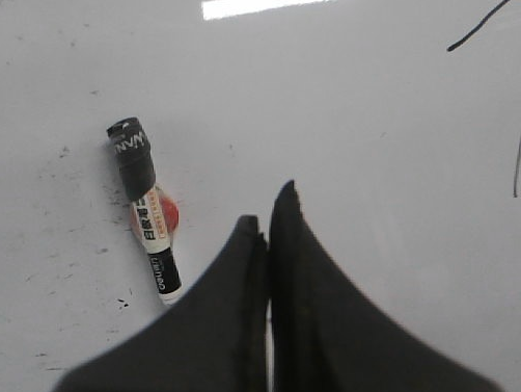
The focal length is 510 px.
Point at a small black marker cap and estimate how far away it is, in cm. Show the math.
Pixel: (128, 136)
Edge pixels: (122, 119), (145, 193)
Span in the image = sqrt((145 - 122)^2 + (193 - 119)^2) = 77 px
Actual span: about 4.5 cm
Depth = focal length * actual span / span in the image = 510 * 4.5 / 77 = 29.8 cm
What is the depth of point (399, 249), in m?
0.38
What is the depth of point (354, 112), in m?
0.35
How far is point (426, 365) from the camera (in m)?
0.06
